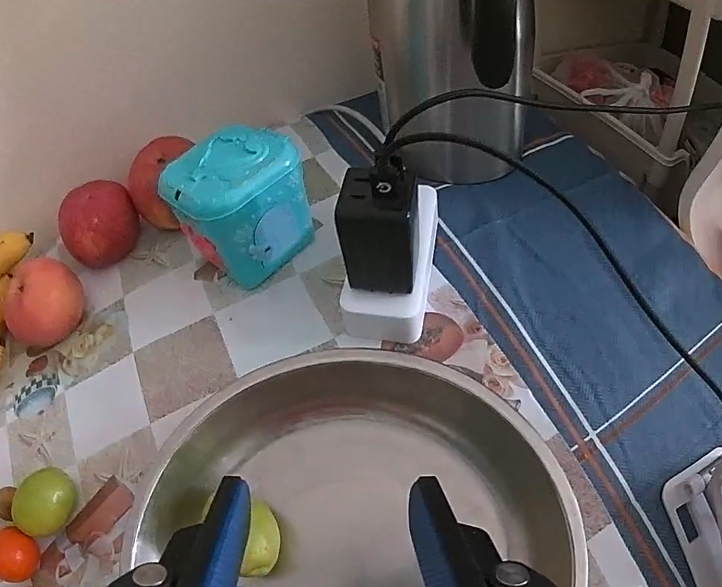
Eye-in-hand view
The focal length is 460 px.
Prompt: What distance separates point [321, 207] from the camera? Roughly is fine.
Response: approximately 36 cm

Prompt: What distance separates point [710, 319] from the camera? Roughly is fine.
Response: approximately 27 cm

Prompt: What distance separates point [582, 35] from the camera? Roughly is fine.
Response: approximately 49 cm

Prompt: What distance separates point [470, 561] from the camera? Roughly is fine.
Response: approximately 8 cm

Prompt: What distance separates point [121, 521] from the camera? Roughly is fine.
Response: approximately 23 cm

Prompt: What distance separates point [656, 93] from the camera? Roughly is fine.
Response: approximately 39 cm

